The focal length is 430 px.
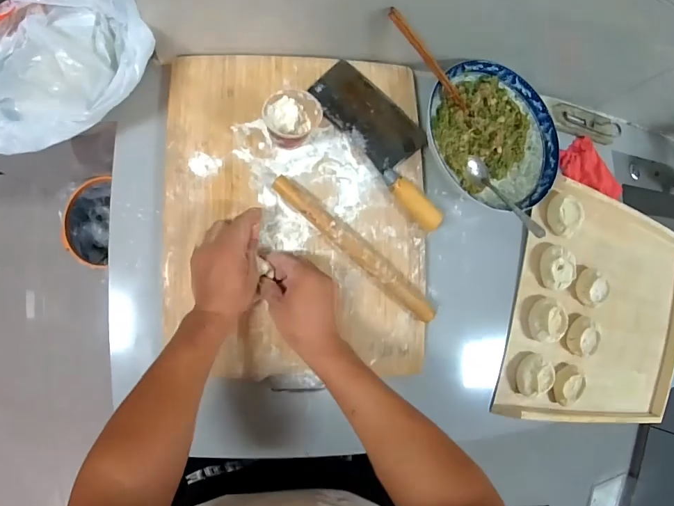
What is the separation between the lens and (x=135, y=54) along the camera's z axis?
0.457 meters

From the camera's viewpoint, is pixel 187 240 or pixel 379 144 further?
pixel 379 144

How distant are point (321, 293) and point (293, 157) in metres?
0.199

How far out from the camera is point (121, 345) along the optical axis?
0.525 m

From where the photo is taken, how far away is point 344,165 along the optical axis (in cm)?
58.4

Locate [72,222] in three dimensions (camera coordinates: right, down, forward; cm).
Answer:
(-71.3, -8.8, 99.8)

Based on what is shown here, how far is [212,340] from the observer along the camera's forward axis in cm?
45.6

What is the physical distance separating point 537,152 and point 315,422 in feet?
1.779

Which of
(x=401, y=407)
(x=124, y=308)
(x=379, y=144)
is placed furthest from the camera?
(x=379, y=144)

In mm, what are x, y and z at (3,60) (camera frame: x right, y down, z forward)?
(-454, -280, 417)

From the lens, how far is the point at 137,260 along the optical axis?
533 millimetres

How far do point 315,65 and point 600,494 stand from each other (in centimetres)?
234.8

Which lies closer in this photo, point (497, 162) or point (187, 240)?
point (187, 240)

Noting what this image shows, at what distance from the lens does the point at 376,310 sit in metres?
0.576

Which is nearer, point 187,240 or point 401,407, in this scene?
point 401,407

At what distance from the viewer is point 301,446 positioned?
0.576 m

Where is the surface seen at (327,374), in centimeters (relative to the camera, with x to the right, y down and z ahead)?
(-0.9, 13.3, 45.8)

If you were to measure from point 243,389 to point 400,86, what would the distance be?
493mm

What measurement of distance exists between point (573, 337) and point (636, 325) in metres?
0.230

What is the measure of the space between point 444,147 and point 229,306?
0.386 m

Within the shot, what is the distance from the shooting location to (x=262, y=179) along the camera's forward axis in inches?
22.01

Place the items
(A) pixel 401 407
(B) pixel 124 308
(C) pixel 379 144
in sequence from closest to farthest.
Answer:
(A) pixel 401 407, (B) pixel 124 308, (C) pixel 379 144

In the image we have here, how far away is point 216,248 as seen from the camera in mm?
499
